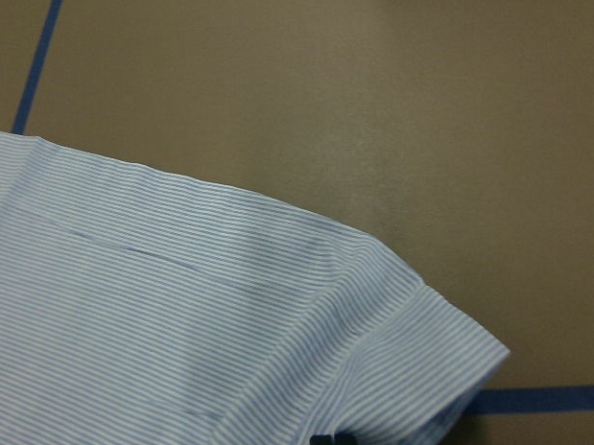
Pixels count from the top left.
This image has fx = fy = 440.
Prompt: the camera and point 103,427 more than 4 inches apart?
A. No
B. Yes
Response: B

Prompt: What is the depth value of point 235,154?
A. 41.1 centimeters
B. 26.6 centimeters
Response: B

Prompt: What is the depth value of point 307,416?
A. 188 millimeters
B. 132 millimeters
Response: A

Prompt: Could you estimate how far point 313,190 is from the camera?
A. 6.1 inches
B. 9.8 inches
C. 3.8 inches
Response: B

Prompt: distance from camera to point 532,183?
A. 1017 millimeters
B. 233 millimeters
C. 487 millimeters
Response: B

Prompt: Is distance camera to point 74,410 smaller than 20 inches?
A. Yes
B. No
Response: A

